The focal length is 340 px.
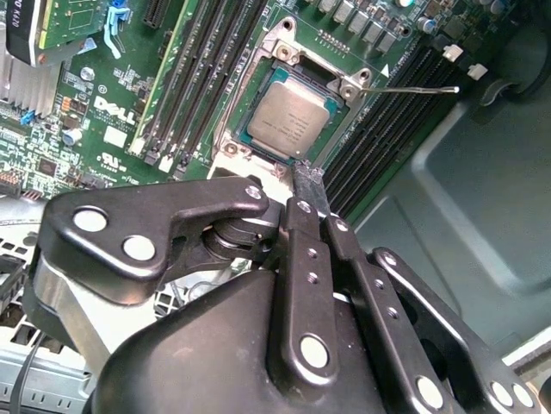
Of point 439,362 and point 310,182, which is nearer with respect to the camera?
point 439,362

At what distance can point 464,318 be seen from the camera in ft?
0.515

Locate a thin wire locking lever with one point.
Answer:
(413, 89)

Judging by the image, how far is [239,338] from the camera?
0.213 ft

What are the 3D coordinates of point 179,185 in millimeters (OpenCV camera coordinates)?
(-27, -5, 96)

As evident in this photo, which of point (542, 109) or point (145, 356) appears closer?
point (145, 356)

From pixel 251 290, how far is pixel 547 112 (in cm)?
17.8

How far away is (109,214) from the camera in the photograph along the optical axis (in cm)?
7.3

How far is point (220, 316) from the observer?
0.067 m

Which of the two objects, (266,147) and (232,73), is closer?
(232,73)

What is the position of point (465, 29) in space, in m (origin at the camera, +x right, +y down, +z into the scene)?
(0.111, -0.102, 0.196)

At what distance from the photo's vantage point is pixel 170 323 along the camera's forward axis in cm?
6.1

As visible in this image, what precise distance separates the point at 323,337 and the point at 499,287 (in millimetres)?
123

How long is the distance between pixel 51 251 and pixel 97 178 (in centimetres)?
20.0

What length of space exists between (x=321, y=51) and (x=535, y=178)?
13.1cm

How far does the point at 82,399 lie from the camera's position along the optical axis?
10.21 inches

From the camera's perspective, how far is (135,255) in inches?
2.63

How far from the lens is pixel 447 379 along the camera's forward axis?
9.3 centimetres
